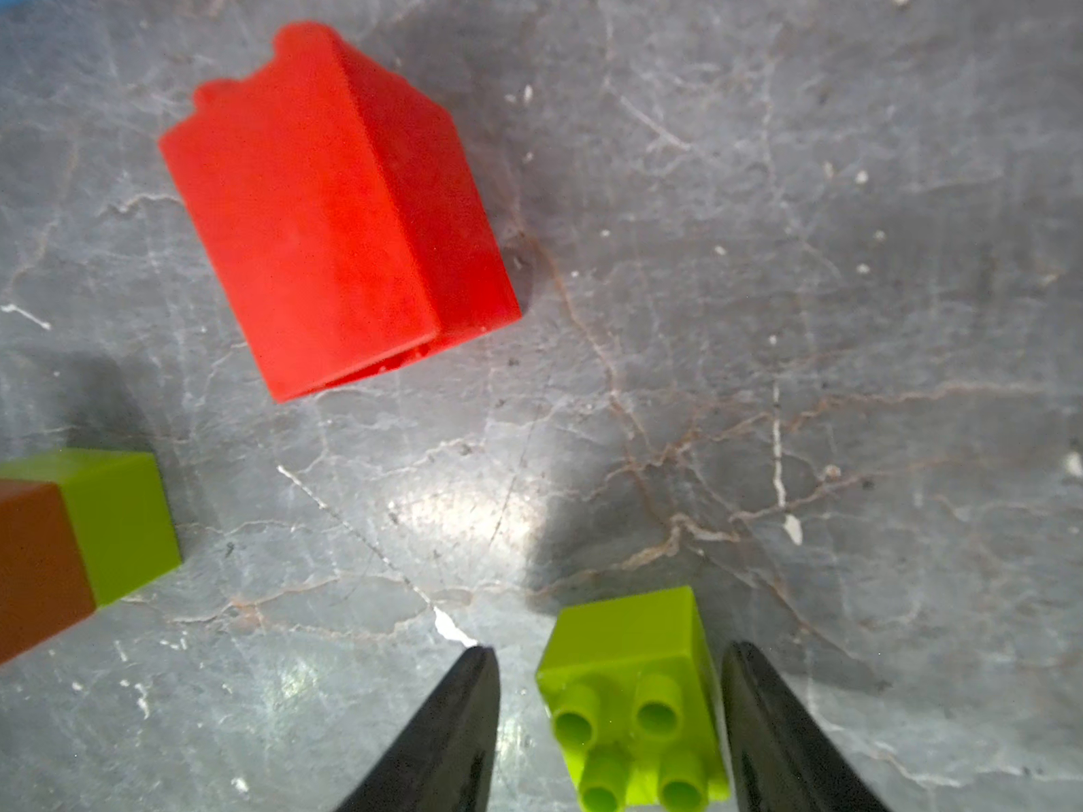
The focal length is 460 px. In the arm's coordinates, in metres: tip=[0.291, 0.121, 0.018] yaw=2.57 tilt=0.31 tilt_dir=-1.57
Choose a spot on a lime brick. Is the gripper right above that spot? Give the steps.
Lime brick: at (631, 700)
Where the gripper would land: (612, 666)
Offset right in the picture ≈ 0.005 m
Offset up in the picture ≈ 0.001 m
Picture right, in the arm's axes = (cos(yaw), sin(yaw)) = (cos(2.57), sin(2.57)) = (-0.841, 0.541)
Picture up, in the arm's axes = (-sin(yaw), cos(yaw)) = (-0.541, -0.841)
Move = offset right × picture right + offset up × picture up = 0.005 × (-0.841, 0.541) + 0.001 × (-0.541, -0.841) = (-0.005, 0.002) m
Target = tip + move = (0.291, 0.121) + (-0.005, 0.002) = (0.286, 0.123) m
Length of the move = √((-0.005)² + 0.002²) = 0.005 m
Lined up (within 0.02 m)? 0.005 < 0.02, so yes
